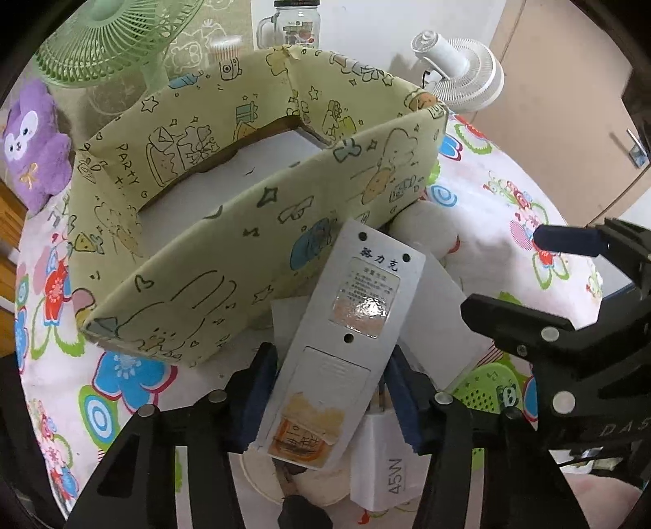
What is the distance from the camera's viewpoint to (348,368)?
4.04 inches

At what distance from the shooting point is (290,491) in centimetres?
10.7

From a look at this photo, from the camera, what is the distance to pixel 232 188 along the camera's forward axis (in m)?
0.18

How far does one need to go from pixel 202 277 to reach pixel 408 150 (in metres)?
0.11

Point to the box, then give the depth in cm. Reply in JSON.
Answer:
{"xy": [252, 227], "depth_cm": 7.9}

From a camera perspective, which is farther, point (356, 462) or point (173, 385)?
point (173, 385)

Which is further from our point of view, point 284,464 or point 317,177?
point 284,464

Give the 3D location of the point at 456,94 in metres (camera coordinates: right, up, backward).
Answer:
(0.356, 0.526, -0.475)

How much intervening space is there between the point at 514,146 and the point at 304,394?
1.35 m

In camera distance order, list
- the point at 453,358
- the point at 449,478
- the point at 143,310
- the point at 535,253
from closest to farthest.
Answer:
the point at 449,478 < the point at 143,310 < the point at 453,358 < the point at 535,253

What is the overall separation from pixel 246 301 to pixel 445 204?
0.19m

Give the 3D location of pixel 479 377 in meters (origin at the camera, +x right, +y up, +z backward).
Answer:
(0.104, -0.064, -0.141)

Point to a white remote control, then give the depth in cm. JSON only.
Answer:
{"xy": [346, 337], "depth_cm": 10.7}

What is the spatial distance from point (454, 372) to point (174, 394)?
17.2 cm

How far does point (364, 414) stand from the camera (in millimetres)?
108

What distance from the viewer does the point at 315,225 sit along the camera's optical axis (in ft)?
0.35

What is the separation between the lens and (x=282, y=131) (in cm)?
21.1

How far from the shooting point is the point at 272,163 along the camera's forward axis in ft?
0.64

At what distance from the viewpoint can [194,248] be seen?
0.220 ft
